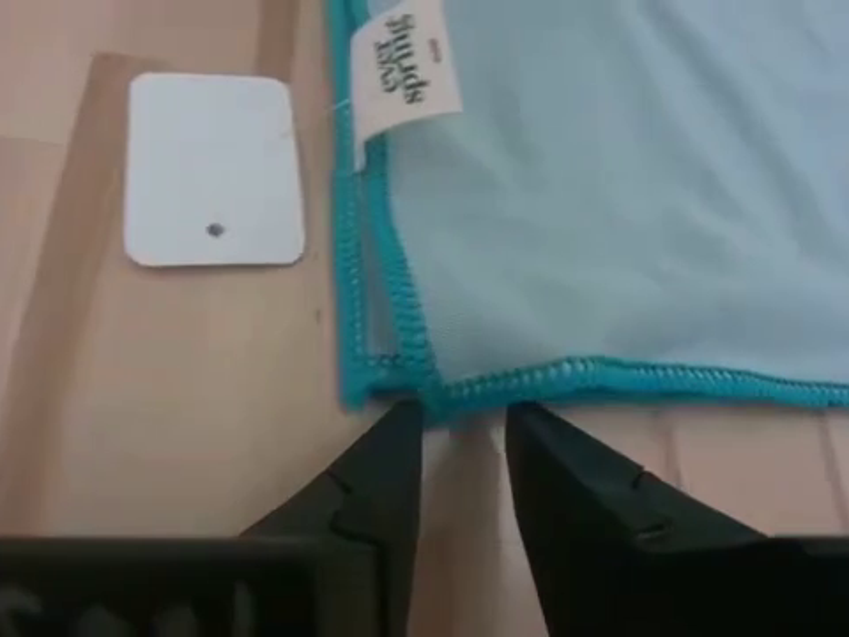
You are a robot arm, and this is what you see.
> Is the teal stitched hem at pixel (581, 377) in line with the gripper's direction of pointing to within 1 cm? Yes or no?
no
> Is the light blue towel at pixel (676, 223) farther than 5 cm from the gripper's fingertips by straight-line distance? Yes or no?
yes
